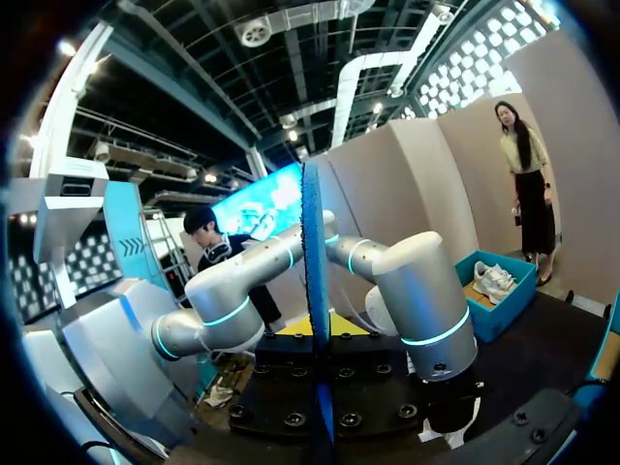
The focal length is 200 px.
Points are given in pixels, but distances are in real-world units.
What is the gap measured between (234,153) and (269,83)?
2.548 meters

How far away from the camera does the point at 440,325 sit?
178mm

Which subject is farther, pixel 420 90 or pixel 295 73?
pixel 420 90

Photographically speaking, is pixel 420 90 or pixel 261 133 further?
pixel 261 133

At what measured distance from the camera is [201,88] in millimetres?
3019

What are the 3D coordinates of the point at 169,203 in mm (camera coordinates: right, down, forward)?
(-4777, -1071, 4922)

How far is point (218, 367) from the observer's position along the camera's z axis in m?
2.143

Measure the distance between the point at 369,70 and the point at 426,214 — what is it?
4906 mm

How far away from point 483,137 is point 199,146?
19.832 ft

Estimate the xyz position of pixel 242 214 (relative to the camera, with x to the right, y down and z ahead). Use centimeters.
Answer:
(-75.8, -22.5, 179.9)

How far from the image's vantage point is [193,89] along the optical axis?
284.6cm

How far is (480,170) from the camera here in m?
1.582

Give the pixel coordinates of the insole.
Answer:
[315, 292]

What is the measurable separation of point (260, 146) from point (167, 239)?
4816mm

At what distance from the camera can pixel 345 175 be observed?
1.918m

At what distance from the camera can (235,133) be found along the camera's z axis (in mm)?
4819

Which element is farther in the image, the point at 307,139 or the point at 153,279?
the point at 307,139

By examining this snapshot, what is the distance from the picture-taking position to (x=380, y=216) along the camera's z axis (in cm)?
189.6
